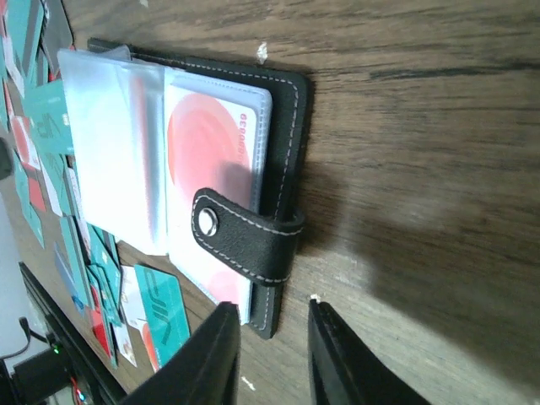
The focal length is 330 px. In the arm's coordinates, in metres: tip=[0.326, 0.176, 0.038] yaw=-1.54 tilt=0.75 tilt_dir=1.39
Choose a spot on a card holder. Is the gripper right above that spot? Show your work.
Card holder: at (256, 244)
Spot straight below the gripper: (324, 286)
Offset right in the image ≈ -0.011 m
Offset up in the image ≈ 0.018 m
Image right, in the arm's axes = (cos(yaw), sin(yaw)) = (cos(-1.54), sin(-1.54)) = (0.031, -1.000)
Image up, in the arm's axes = (-sin(yaw), cos(yaw)) = (1.000, 0.031)
Move = offset right × image right + offset up × image up = -0.011 × (0.031, -1.000) + 0.018 × (1.000, 0.031) = (0.018, 0.012) m
Goal = tip + move = (0.326, 0.176) + (0.018, 0.012) = (0.344, 0.188) m
Distance to move = √(0.018² + 0.012²) = 0.022 m
Lined up (within 0.02 m)? 0.022 ≥ 0.02, so no
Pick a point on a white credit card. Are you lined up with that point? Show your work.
White credit card: at (216, 118)
Spot straight below the gripper: (324, 286)
Offset right in the image ≈ -0.040 m
Offset up in the image ≈ 0.055 m
Image right, in the arm's axes = (cos(yaw), sin(yaw)) = (cos(-1.54), sin(-1.54)) = (0.031, -1.000)
Image up, in the arm's axes = (-sin(yaw), cos(yaw)) = (1.000, 0.031)
Move = offset right × image right + offset up × image up = -0.040 × (0.031, -1.000) + 0.055 × (1.000, 0.031) = (0.054, 0.042) m
Goal = tip + move = (0.326, 0.176) + (0.054, 0.042) = (0.380, 0.218) m
Distance to move = √(0.054² + 0.042²) = 0.068 m
Lined up (within 0.02 m)? 0.068 ≥ 0.02, so no
